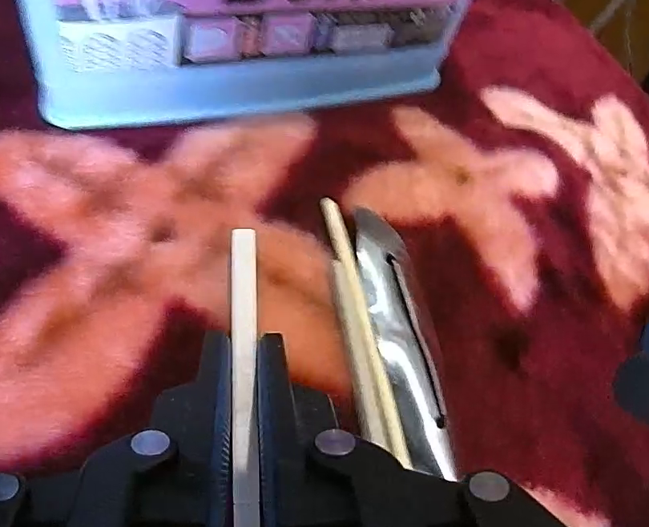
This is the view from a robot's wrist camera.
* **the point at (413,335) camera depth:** 5.8 inches
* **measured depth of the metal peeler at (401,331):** 5.7 inches
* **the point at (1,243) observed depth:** 5.3 inches
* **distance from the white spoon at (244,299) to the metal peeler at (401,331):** 1.9 inches
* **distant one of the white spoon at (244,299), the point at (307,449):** The white spoon at (244,299)
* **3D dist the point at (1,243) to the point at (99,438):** 2.9 inches
